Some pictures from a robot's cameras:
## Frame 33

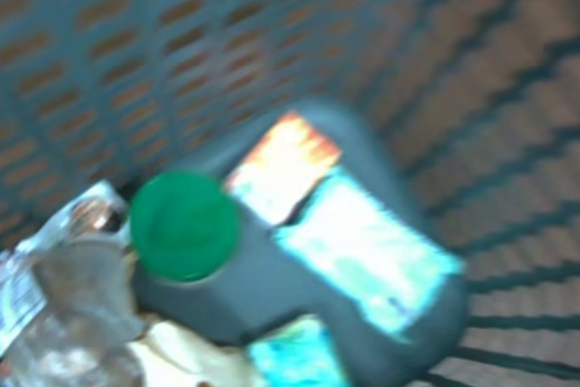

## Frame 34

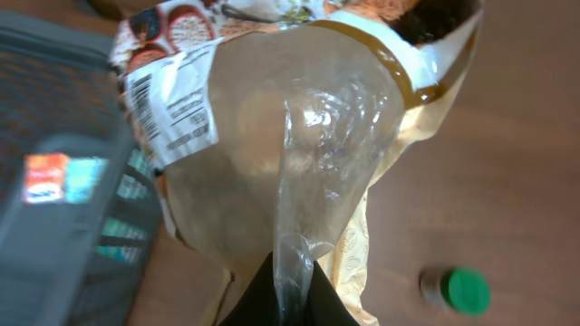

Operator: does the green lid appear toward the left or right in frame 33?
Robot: left
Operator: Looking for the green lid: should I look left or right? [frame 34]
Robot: right
